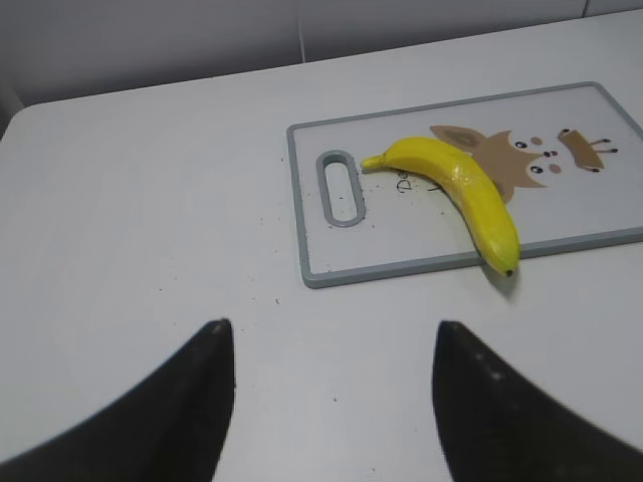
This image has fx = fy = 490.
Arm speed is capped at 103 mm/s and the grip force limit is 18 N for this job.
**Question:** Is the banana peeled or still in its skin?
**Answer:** Still in its skin

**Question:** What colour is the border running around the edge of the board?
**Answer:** The border is grey.

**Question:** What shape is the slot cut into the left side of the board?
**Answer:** It is a long, narrow opening with rounded ends.

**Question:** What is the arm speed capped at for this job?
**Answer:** 103 mm/s

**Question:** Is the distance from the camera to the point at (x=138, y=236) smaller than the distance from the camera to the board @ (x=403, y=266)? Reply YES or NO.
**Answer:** NO

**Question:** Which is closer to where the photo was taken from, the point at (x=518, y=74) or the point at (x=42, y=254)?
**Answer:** the point at (x=42, y=254)

